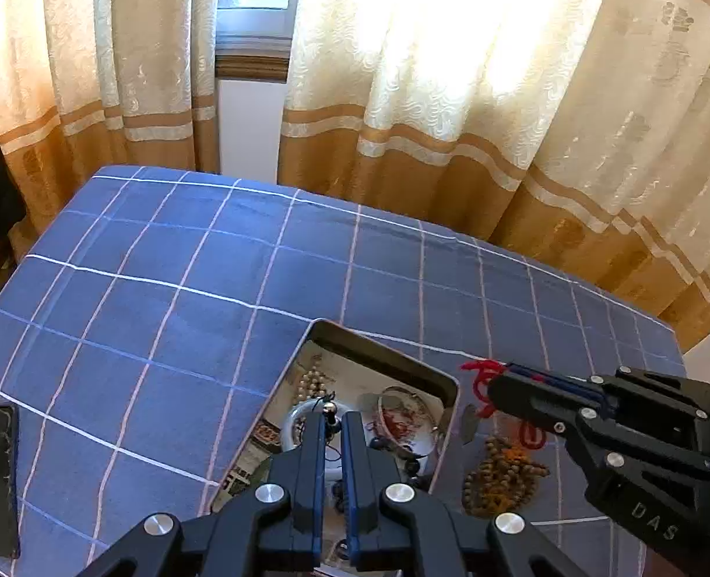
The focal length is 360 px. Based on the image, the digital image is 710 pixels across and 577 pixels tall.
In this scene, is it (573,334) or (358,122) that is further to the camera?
(358,122)

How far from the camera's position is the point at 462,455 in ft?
1.020

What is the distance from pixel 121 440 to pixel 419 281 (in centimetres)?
37.1

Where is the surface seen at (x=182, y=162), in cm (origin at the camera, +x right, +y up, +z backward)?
(-38.4, 29.7, -71.6)

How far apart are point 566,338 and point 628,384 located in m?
0.355

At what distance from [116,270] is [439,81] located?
0.644 m

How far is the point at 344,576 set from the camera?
0.217 meters

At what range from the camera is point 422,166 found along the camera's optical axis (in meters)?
0.756

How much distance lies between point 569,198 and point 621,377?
2.560 feet

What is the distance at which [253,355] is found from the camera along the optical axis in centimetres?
33.1

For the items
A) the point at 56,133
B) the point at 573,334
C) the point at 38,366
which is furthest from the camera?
the point at 56,133

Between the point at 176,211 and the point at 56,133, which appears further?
the point at 56,133

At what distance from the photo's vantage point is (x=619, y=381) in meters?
0.131

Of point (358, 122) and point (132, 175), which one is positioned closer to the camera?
point (132, 175)

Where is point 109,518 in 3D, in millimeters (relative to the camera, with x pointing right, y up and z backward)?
(-202, -185, -198)

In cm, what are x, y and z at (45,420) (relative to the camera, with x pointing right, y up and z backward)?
(-29.5, -11.7, -22.9)

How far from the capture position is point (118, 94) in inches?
21.93

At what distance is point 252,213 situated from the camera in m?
0.449

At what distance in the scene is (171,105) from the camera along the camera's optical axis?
0.603m

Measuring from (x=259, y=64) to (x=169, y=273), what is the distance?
23.14 inches

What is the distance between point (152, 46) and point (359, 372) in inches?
27.34

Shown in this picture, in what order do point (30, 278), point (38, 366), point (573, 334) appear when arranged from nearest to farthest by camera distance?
point (38, 366) → point (30, 278) → point (573, 334)

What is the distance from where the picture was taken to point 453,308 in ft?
1.394
